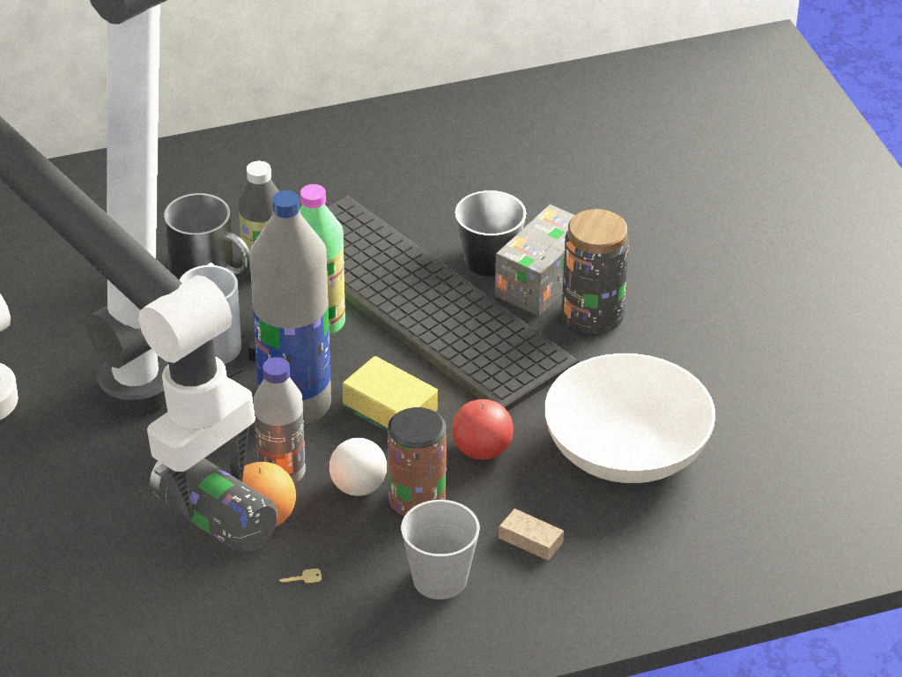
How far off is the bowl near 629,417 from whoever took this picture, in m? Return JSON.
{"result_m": 3.04}
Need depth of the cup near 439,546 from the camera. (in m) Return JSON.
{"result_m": 2.85}
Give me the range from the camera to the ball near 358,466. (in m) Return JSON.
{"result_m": 2.90}
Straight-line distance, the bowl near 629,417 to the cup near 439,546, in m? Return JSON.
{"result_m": 0.32}
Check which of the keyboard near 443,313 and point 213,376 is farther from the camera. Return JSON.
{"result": "keyboard near 443,313"}
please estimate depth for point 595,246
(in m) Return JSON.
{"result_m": 3.06}
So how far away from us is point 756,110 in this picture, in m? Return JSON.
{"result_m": 3.51}
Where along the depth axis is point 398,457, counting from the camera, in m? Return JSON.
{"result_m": 2.85}
